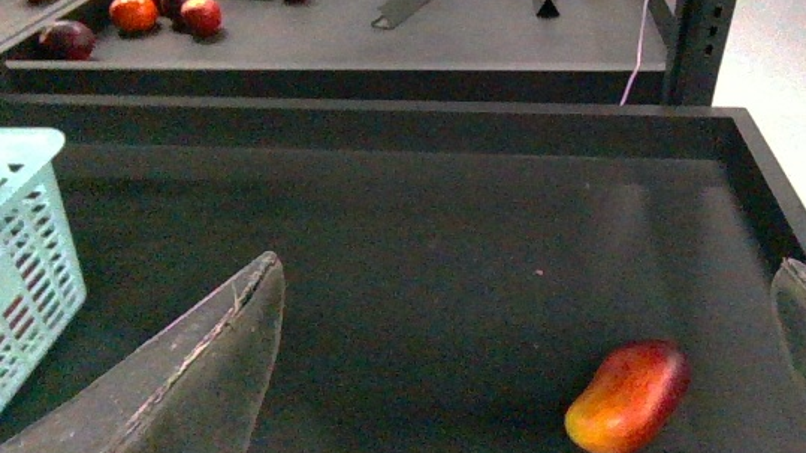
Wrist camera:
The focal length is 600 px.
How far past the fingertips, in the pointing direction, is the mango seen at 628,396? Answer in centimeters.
23 centimetres

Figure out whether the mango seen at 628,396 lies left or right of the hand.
Right

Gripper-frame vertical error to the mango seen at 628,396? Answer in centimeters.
Down: 33 centimetres

